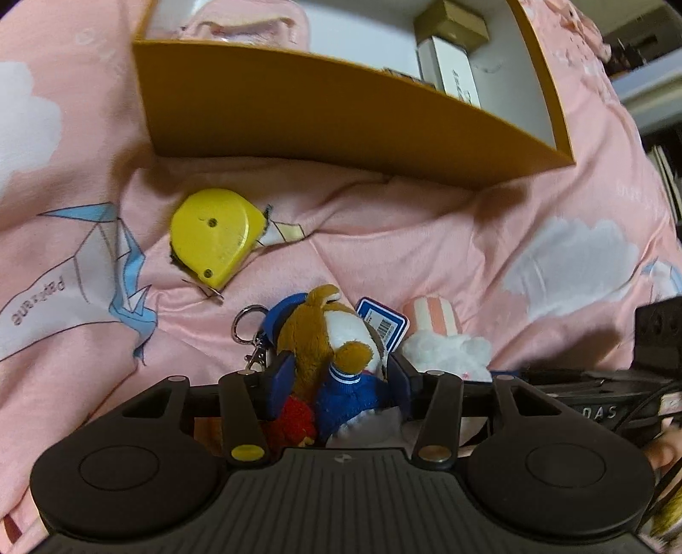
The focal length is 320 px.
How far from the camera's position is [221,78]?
0.106 metres

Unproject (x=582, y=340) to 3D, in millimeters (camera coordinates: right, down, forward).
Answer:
(205, 47, 211)

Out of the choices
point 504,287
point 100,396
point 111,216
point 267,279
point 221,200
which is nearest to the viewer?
point 100,396

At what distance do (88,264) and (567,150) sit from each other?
1.073ft

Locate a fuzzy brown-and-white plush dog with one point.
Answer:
(328,336)

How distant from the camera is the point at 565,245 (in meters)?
0.227

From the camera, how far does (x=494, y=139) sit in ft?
0.553

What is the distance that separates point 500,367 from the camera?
0.236m

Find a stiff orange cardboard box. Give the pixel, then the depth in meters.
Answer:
[323, 119], 0.152 meters

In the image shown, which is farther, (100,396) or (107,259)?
(107,259)

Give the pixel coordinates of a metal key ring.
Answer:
(244, 325)

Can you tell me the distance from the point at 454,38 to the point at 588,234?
0.234 meters

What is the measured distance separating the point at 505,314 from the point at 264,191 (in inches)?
8.64

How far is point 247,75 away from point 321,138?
0.239 feet

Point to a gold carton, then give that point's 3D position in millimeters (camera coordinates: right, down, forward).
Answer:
[452, 23], at (107, -255, 216)

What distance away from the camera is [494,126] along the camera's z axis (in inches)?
6.01

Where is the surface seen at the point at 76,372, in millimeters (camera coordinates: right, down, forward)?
(-108, 35, 91)

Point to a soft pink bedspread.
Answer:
(384, 238)

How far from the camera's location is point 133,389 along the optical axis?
12.7 centimetres

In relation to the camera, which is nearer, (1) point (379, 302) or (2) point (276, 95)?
(2) point (276, 95)

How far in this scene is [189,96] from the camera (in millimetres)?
114

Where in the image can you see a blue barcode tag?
(380, 321)

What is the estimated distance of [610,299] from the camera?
20.7 centimetres
